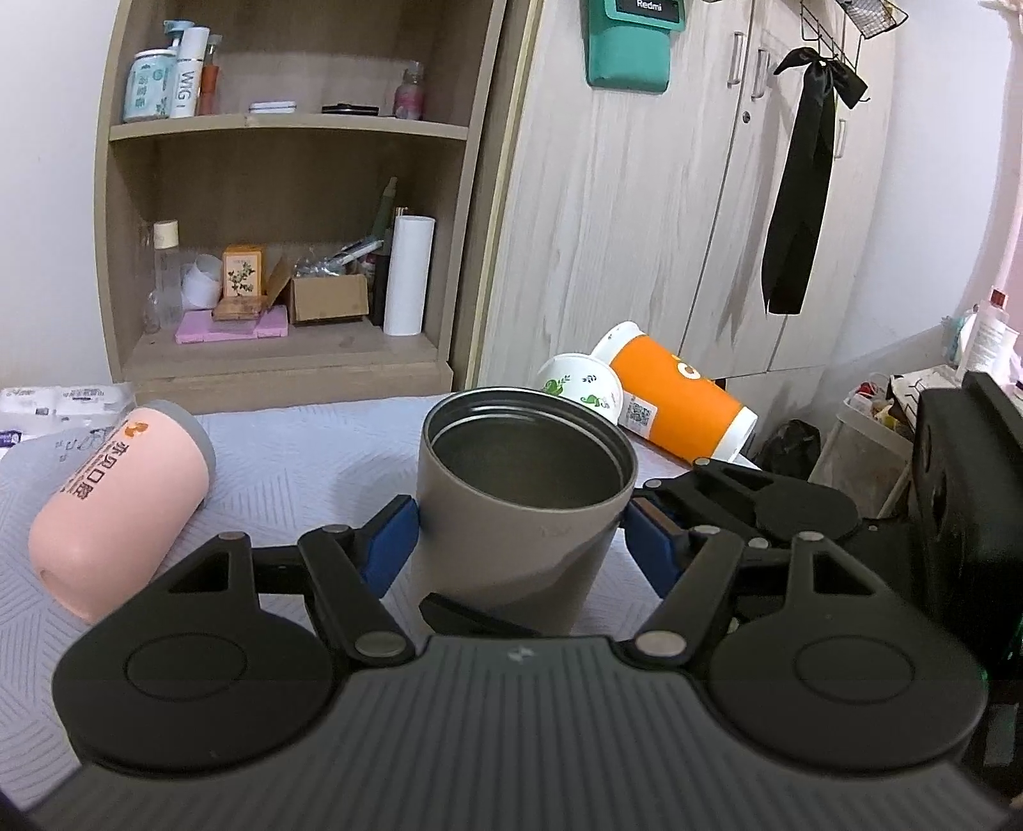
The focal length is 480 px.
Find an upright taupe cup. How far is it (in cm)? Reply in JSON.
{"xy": [511, 511], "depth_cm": 12.4}
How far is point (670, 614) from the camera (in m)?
0.066
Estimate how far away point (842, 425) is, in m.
0.897
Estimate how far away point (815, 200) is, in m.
0.636
